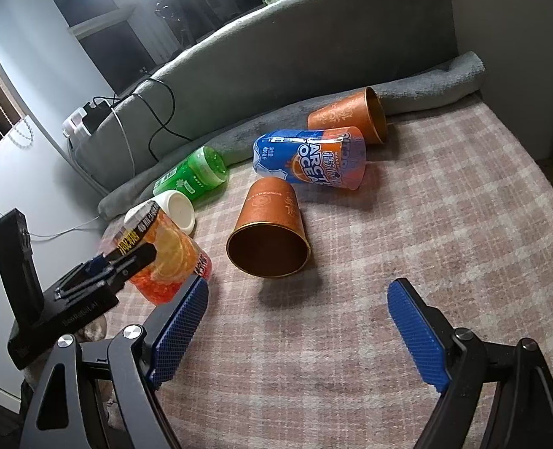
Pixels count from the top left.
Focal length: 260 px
Query: Can you measure the surface at 511,262 to the surface at 464,25 in meters?
Result: 0.334 meters
Query: distance from camera to the surface at 464,25 in meters?
Result: 0.210 meters
Query: Could you estimate how far the surface at 511,262 is from the camera in meters?
Result: 0.137 meters
Query: Need to know if the surface at 376,334 is further from the camera than the surface at 378,119. Answer yes or no.
Result: no
